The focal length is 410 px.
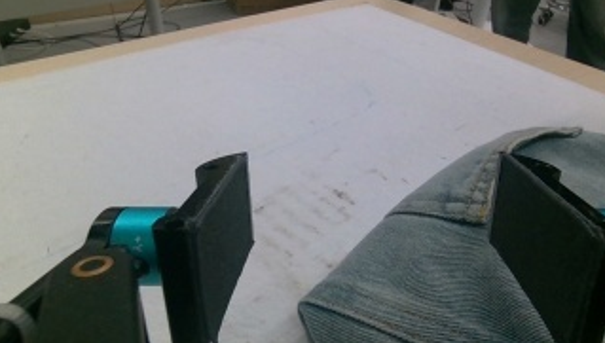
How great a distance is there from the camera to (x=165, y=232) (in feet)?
0.246

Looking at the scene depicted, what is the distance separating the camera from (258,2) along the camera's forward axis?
2.536m

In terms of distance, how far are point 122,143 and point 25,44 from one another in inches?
84.62

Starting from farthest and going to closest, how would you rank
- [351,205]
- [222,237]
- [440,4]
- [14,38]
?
[440,4] → [14,38] → [351,205] → [222,237]

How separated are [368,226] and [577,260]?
6.29 inches

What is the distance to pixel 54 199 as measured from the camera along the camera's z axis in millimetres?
238

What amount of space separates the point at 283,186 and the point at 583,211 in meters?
0.191

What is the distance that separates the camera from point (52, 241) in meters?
0.214

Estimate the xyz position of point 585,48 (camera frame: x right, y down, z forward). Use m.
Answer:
(0.958, -0.418, 1.318)

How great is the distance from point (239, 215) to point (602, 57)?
1.624 m

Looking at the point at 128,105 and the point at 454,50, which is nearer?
the point at 128,105

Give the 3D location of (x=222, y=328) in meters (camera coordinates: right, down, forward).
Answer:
(-0.034, 0.067, 0.178)

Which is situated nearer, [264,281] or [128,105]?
[264,281]

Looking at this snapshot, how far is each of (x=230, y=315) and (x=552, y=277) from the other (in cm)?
14.1

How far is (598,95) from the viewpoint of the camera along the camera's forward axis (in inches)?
14.76

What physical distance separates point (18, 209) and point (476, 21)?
2.369m

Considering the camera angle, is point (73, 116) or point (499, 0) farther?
point (499, 0)

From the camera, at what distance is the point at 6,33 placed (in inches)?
76.53

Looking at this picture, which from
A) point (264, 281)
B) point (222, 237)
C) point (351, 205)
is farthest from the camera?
point (351, 205)

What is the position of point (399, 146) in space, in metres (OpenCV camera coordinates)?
(0.070, -0.018, 0.291)

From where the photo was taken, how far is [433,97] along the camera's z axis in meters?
0.353

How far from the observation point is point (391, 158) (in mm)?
280

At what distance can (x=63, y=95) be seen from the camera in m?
0.329
